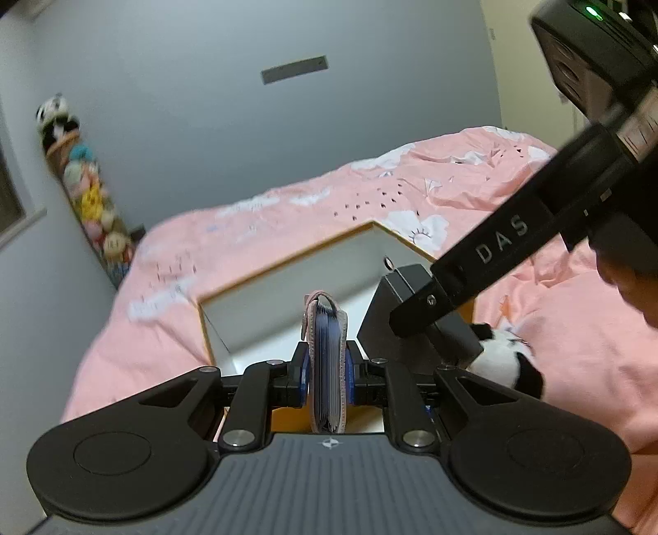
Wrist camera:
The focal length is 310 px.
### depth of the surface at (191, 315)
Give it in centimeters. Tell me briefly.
The surface at (191, 315) appears at a camera distance of 47.3 centimeters.

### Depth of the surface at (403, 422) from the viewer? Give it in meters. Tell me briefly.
From where the picture was taken, the surface at (403, 422) is about 0.065 meters away.

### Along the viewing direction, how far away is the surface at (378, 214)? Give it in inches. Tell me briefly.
Relative to the camera, the surface at (378, 214) sits at a depth of 25.0 inches.

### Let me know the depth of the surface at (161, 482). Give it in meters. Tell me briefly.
The distance between the lens and the surface at (161, 482) is 0.040 meters.

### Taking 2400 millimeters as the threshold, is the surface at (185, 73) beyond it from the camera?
no

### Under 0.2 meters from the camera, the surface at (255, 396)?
yes

